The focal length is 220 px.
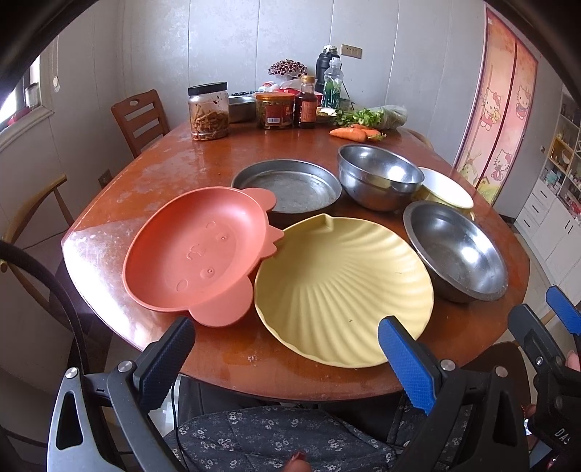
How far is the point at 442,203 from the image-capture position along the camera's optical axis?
0.240 meters

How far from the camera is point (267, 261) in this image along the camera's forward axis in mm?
174

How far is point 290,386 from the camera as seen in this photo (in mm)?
134

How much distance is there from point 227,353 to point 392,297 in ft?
0.473

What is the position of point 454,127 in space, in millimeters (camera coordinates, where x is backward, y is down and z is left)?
(-1112, -943, -1235)

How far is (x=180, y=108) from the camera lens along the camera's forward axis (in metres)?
1.039

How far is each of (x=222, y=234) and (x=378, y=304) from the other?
164 mm

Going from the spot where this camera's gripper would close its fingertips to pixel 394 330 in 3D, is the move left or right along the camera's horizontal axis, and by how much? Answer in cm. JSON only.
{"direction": "right", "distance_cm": 5.0}

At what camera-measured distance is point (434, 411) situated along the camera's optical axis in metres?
0.043

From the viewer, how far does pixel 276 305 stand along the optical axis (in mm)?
163

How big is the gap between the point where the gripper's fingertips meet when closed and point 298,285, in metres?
0.056

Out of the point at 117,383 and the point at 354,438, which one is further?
the point at 354,438

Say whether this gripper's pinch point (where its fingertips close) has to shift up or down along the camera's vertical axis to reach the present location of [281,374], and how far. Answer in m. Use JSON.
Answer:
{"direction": "down", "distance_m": 0.049}

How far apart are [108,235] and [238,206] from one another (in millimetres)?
187

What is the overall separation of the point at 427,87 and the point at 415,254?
153.5 cm

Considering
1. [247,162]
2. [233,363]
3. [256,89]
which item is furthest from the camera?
[256,89]

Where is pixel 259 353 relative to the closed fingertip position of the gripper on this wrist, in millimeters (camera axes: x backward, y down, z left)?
(-19, 37, 21)

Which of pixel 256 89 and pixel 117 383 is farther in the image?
pixel 256 89

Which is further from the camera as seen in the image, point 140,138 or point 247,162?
point 140,138

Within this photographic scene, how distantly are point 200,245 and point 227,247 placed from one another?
0.029m

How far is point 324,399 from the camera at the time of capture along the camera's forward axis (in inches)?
4.99

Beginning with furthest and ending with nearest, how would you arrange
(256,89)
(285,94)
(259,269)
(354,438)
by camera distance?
(256,89), (285,94), (354,438), (259,269)

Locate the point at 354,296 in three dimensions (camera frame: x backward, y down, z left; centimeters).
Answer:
(-17.9, 3.6, -5.5)

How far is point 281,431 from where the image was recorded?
203mm

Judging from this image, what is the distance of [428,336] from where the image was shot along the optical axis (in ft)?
0.519

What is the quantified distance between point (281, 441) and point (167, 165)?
0.481 meters

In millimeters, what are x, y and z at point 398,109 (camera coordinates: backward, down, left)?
(-654, -558, -427)
